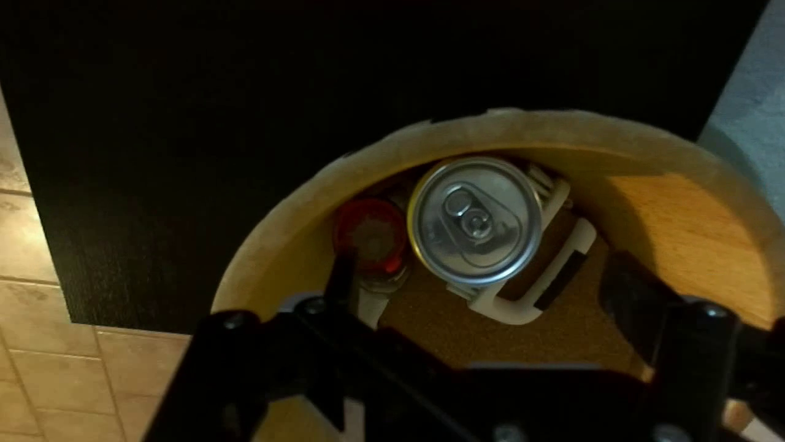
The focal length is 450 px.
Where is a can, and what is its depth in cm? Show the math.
Pixel: (473, 213)
Endpoints: (406, 221), (542, 221)
Apparent span = 542 − 406 = 136 px
Real span ≈ 5.6 cm
Depth = focal length × real span ÷ apparent span = 450 × 5.6 ÷ 136 = 18.5 cm
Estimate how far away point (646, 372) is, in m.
0.302
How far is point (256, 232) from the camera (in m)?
0.195
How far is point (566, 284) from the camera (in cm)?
30.4
